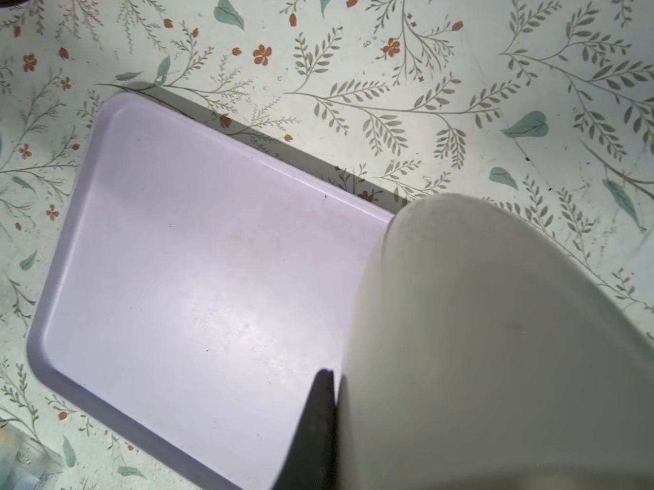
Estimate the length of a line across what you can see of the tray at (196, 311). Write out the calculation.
Actual size ≈ 26.9 cm
Edge pixels: (126, 439), (260, 153)
Size in the image = √((260 - 126)² + (439 - 153)²) = 316 px
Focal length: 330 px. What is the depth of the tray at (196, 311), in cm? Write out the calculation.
Distance = focal length × actual size / size in the image = 330 × 26.9 / 316 = 28.1 cm
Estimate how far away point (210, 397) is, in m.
0.288
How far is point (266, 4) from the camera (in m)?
0.273
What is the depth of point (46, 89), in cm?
31.1
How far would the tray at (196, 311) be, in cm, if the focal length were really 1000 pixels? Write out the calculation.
Distance = focal length × actual size / size in the image = 1000 × 26.9 / 316 = 85.1 cm
